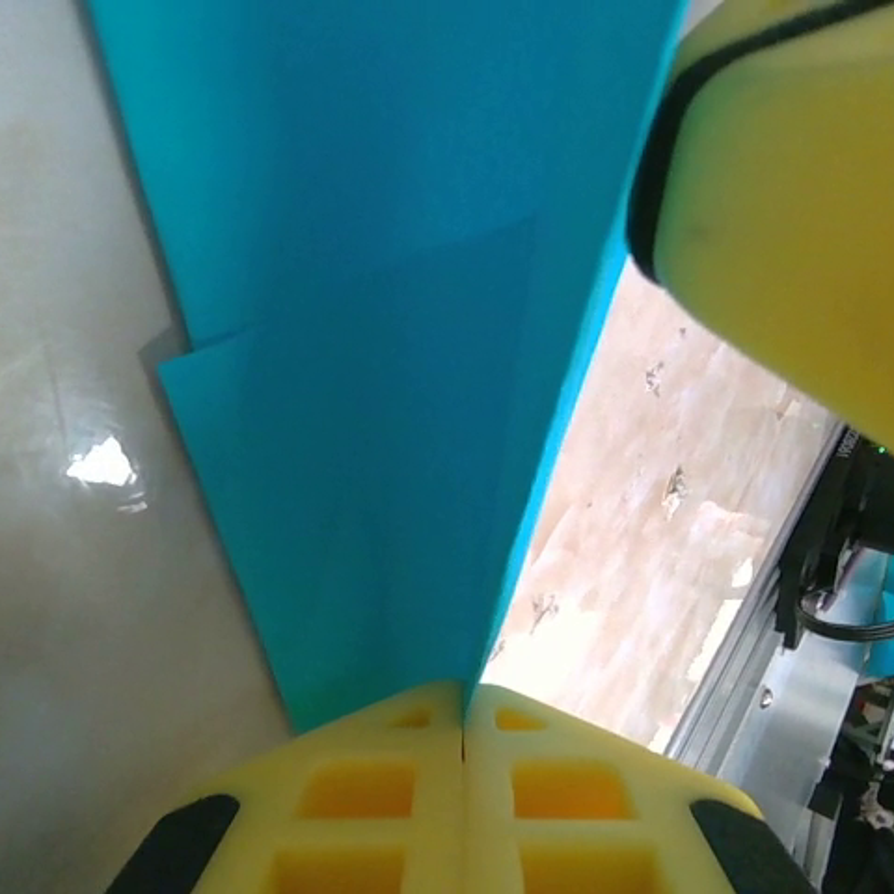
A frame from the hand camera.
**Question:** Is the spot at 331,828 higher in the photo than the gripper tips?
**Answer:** No.

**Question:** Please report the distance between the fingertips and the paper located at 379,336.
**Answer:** Looks like 5.3 cm.

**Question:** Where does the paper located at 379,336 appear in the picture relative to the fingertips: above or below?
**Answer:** The paper located at 379,336 appears above the fingertips in the picture.

